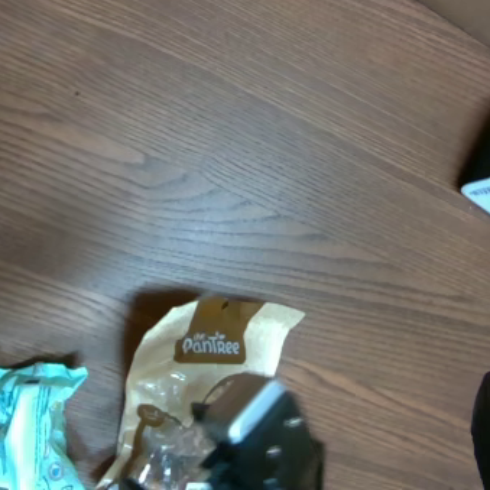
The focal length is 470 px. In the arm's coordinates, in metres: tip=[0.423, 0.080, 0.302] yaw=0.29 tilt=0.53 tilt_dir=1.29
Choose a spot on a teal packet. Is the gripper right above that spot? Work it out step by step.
Teal packet: at (29, 390)
Where the gripper would land: (105, 264)
Offset right in the image ~ -0.056 m
Offset up in the image ~ -0.088 m
Image right, in the arm's axes = (cos(yaw), sin(yaw)) = (cos(0.29), sin(0.29)) = (0.958, 0.286)
Image up, in the arm's axes = (-sin(yaw), cos(yaw)) = (-0.286, 0.958)
Move = offset right * image right + offset up * image up = -0.056 * (0.958, 0.286) + (-0.088) * (-0.286, 0.958) = (-0.028, -0.100) m
Target = tip + move = (0.423, 0.080) + (-0.028, -0.100) = (0.395, -0.020) m
Distance to move = sqrt((-0.028)**2 + (-0.100)**2) = 0.104 m
Lined up (within 0.02 m)? 0.104 >= 0.02, so no
